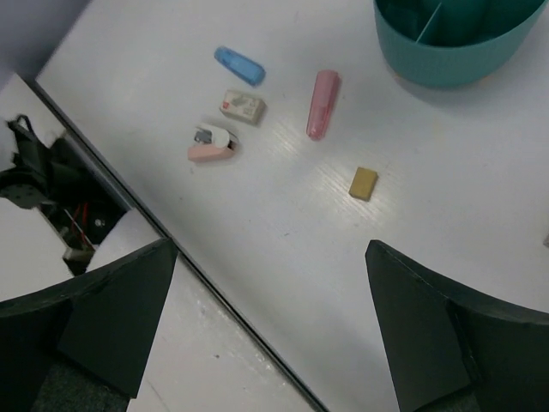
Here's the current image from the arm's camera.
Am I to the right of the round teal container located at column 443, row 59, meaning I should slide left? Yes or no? no
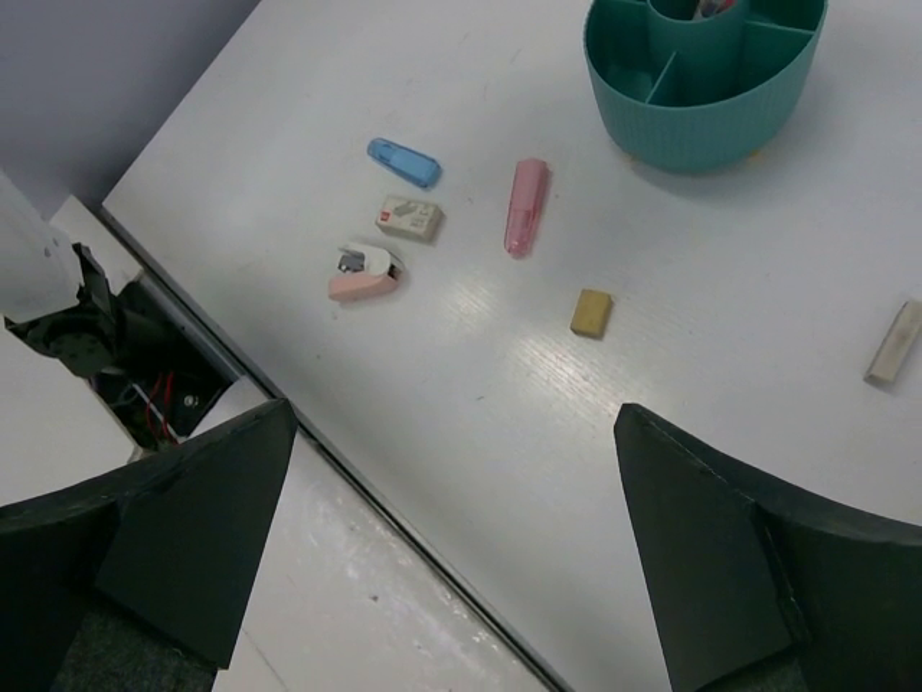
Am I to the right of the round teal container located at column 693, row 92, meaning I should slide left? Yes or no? no
